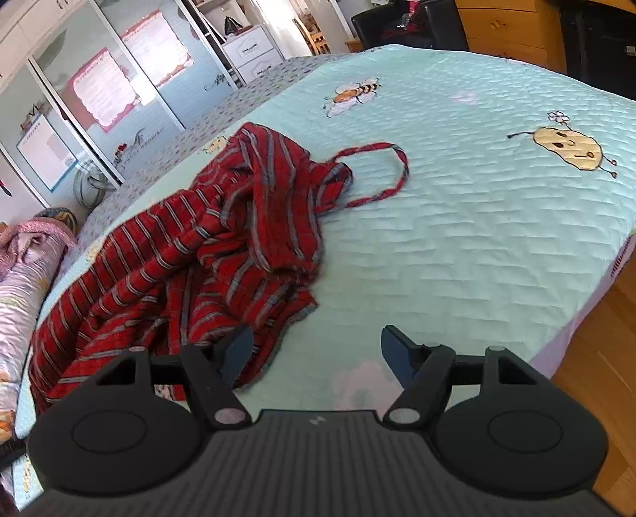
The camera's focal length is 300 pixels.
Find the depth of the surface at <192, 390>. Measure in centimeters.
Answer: 6.6 cm or so.
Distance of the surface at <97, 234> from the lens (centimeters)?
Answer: Depth: 88.7 cm.
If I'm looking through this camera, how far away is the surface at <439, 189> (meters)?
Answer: The surface at <439, 189> sits about 0.240 m away.
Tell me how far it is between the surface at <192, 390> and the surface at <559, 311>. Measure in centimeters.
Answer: ~18.5 cm
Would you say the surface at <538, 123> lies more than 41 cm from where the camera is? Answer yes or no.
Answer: No
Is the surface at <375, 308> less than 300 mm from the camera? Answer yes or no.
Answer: Yes
